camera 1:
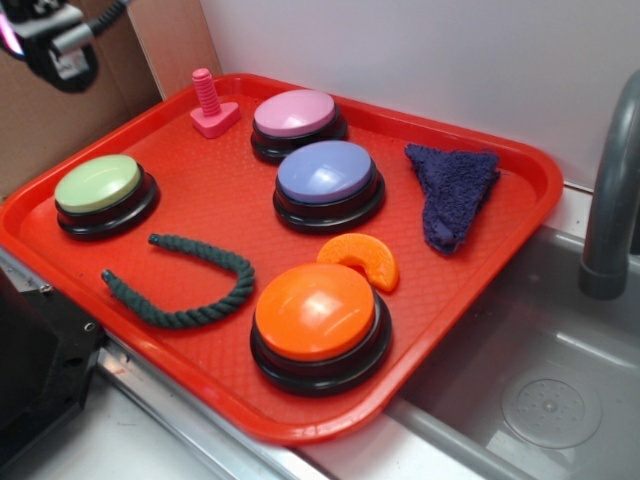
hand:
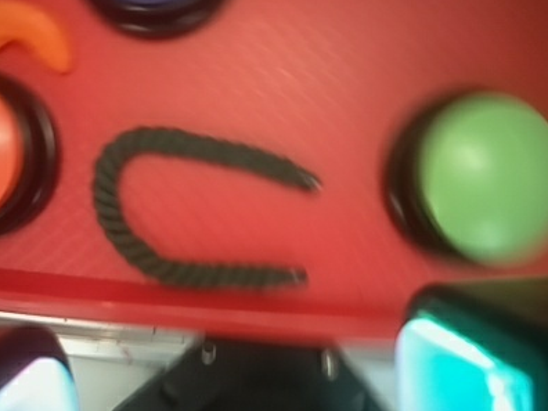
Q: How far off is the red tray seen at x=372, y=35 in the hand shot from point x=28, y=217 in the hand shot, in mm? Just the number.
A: 195
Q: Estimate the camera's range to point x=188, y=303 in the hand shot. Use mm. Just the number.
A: 222
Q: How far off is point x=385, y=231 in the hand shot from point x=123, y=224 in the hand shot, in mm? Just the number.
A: 131
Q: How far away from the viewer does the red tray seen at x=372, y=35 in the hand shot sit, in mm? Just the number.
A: 229
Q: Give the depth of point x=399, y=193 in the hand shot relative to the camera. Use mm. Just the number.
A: 223
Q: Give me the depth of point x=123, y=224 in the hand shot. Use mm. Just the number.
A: 219
